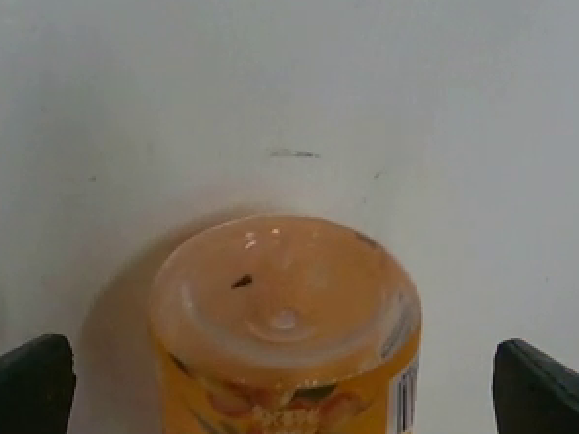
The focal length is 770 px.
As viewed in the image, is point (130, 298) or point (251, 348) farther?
point (130, 298)

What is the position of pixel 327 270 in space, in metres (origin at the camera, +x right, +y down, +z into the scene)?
(0.009, 0.013, 0.190)

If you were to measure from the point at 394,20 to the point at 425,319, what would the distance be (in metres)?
0.11

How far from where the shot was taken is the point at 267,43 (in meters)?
0.20

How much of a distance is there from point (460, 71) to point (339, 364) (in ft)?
0.40

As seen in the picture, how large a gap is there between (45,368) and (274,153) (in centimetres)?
9.7

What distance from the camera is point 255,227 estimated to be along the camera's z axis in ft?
0.66

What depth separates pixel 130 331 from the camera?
20.4 cm

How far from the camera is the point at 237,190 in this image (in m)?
0.21

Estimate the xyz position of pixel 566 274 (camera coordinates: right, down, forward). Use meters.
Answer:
(0.113, 0.024, 0.310)

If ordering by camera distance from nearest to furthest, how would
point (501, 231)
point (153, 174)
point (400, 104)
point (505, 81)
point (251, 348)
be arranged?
1. point (251, 348)
2. point (153, 174)
3. point (400, 104)
4. point (505, 81)
5. point (501, 231)

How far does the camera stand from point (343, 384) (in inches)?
6.12

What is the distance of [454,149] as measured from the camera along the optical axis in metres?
0.25

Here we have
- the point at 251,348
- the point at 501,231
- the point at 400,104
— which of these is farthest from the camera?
the point at 501,231

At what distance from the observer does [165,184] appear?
0.20 meters

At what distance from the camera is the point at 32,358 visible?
0.13m

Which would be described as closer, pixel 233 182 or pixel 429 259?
pixel 233 182

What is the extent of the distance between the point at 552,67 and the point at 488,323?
0.10 metres

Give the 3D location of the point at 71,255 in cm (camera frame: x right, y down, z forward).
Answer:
(-5.3, 0.9, 18.8)

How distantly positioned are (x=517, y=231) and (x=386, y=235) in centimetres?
6.5

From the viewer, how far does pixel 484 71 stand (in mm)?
246

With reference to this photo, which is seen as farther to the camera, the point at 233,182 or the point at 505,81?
the point at 505,81

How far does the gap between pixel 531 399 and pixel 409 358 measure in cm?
4.8
